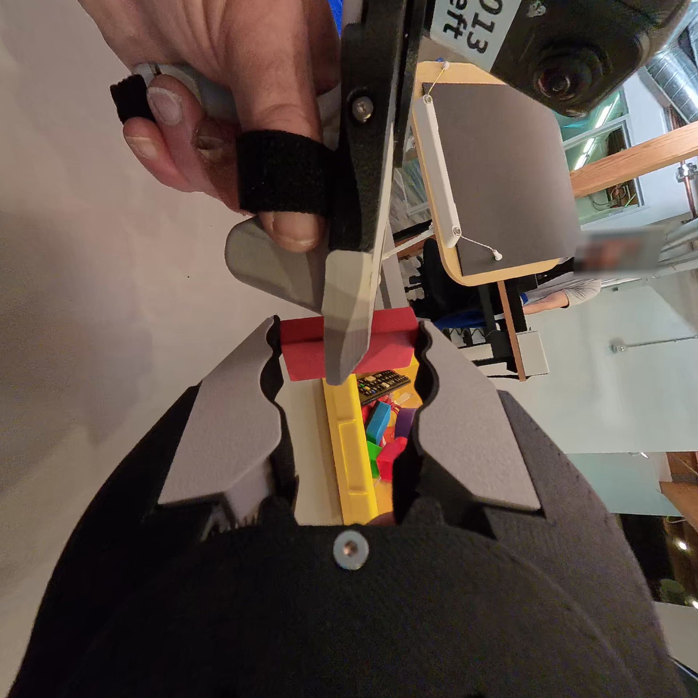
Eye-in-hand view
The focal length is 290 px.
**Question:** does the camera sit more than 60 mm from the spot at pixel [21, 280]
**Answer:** yes

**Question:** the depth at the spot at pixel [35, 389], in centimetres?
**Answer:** 14.7

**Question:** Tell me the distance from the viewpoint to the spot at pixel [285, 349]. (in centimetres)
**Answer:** 12.5

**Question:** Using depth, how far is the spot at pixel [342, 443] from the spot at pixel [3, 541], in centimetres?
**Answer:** 24.3

